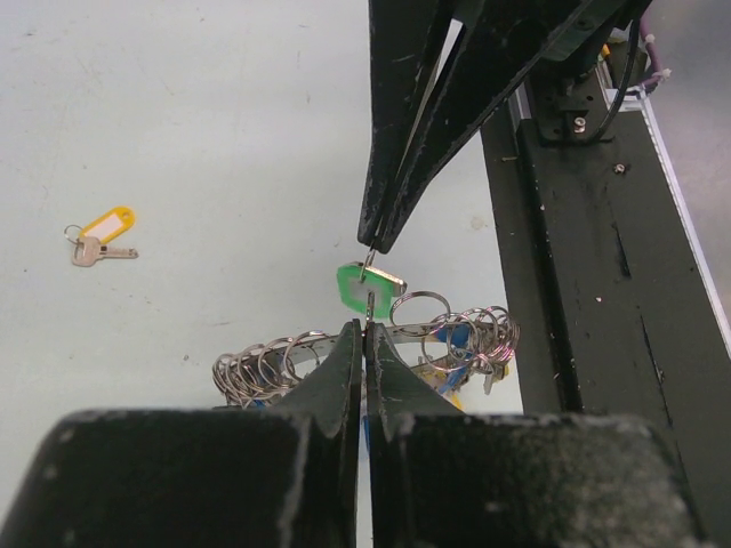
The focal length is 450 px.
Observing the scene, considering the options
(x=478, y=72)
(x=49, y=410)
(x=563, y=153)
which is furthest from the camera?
(x=563, y=153)

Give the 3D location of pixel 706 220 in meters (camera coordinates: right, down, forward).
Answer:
(0.293, -0.049, 0.385)

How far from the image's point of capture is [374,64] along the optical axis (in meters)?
0.104

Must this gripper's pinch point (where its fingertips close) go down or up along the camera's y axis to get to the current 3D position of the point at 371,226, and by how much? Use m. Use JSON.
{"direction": "up", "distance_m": 0.034}

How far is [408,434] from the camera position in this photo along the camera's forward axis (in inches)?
1.44

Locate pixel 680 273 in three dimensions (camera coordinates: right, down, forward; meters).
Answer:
(0.255, -0.003, 0.363)

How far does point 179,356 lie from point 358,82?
30.8 centimetres

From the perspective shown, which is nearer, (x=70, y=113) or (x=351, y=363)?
(x=351, y=363)

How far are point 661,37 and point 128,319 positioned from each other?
0.592 metres

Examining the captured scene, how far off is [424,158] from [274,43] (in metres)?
0.425

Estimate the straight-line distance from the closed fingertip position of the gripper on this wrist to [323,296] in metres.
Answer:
0.210

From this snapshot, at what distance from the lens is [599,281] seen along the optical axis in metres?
0.361

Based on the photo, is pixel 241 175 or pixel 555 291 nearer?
pixel 555 291

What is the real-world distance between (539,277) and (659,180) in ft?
0.489

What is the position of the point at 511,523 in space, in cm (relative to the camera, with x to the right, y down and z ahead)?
(1.0, 1.7, 3.0)

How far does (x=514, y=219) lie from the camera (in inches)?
15.72

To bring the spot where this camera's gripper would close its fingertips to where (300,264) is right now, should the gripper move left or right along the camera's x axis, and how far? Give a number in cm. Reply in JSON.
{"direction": "left", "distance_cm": 5.4}

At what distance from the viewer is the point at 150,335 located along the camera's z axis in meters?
0.343

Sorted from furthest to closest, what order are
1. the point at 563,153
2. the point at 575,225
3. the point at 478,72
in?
the point at 563,153
the point at 575,225
the point at 478,72

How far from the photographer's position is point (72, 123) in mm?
423

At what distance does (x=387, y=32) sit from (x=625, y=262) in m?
0.342

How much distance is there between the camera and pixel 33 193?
39.2 centimetres

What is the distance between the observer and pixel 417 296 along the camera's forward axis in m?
0.354

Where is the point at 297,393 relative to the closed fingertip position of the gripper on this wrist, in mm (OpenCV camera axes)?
(-12, 5, -62)

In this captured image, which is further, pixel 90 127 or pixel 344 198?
pixel 90 127

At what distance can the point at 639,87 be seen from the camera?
17.45 inches

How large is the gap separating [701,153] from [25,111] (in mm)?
647
